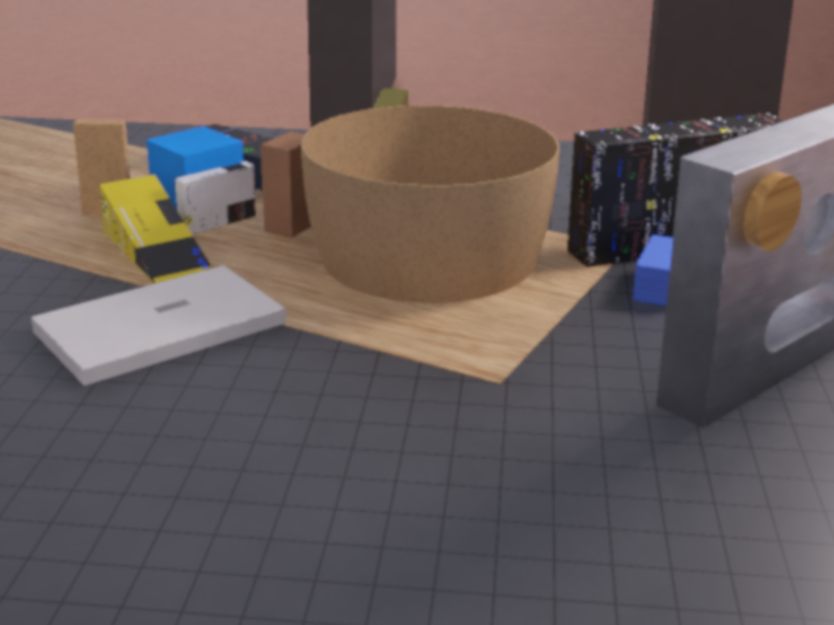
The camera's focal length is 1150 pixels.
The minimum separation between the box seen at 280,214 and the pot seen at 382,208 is 0.5 inches.
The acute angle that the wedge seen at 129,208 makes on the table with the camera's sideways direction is 58°.
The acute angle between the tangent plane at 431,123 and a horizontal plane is 88°.
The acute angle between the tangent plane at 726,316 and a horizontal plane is 90°.
